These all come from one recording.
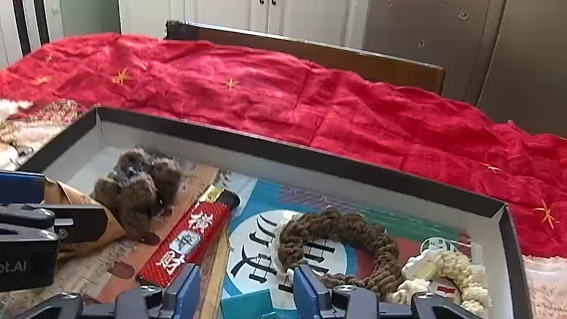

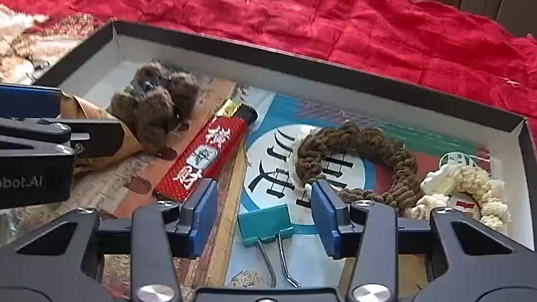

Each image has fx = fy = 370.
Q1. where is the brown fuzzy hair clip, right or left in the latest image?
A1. Left

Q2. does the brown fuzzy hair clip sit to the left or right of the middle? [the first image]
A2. Left

